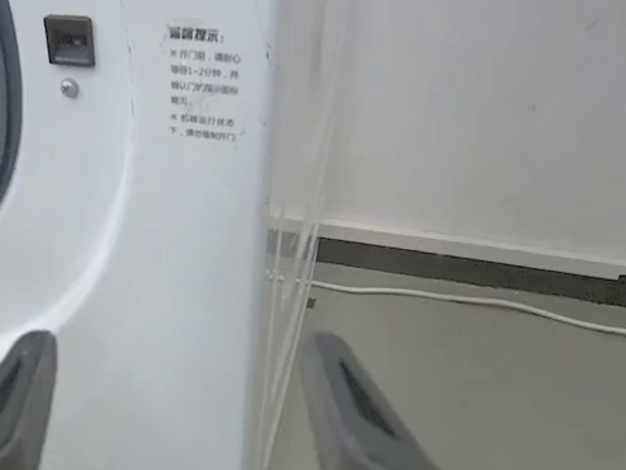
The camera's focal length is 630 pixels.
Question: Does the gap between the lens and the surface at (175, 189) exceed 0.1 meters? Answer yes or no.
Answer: Yes

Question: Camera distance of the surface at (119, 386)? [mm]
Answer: Roughly 370 millimeters

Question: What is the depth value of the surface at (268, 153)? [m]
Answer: Roughly 0.275 meters

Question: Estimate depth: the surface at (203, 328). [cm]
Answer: Roughly 33.2 centimeters

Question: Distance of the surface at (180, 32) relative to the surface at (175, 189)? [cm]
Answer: Roughly 7.0 centimeters

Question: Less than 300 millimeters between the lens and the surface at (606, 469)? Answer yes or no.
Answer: No

